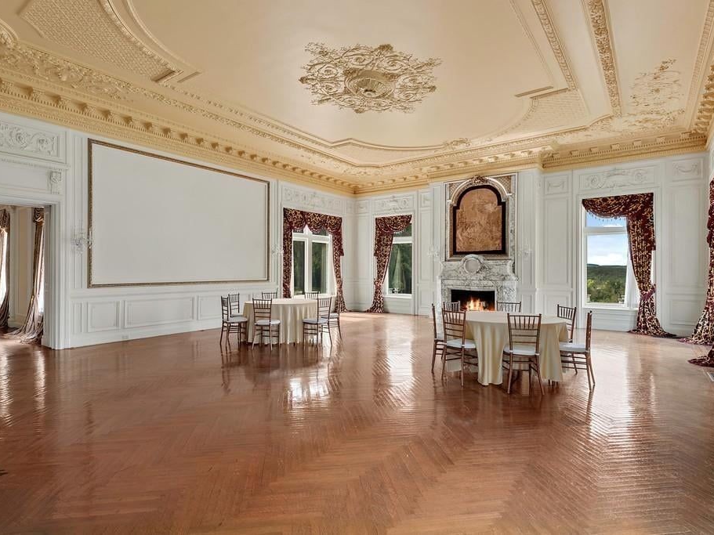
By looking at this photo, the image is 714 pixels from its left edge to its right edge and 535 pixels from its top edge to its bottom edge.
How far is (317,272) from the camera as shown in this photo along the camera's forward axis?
12217 mm

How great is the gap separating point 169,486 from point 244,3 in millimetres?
4203

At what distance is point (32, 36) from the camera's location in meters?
4.77

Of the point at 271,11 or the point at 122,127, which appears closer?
the point at 271,11

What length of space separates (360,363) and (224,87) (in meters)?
4.34

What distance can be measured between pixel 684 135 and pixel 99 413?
10265 millimetres

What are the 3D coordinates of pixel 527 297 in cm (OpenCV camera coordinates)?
(382, 67, 978)

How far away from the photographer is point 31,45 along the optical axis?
4.97 metres

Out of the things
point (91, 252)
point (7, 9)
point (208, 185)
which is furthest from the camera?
point (208, 185)

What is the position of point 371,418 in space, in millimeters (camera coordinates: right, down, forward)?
(124, 1289, 3684)

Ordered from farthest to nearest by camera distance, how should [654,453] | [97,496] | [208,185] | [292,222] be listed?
[292,222] > [208,185] > [654,453] > [97,496]

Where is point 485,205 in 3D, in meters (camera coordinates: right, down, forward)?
(3.07, -1.48, 10.44)

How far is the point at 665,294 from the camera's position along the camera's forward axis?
849 centimetres

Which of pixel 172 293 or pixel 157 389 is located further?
pixel 172 293

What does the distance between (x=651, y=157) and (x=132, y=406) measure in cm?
994

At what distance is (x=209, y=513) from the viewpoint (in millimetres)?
2249

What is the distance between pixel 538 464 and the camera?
2.86m

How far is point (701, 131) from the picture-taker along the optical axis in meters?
7.96

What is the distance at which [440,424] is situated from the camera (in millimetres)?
3577

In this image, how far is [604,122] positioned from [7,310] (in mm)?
12584

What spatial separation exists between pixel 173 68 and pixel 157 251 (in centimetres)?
349

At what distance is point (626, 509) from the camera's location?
2345mm

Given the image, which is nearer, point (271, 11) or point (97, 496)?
point (97, 496)
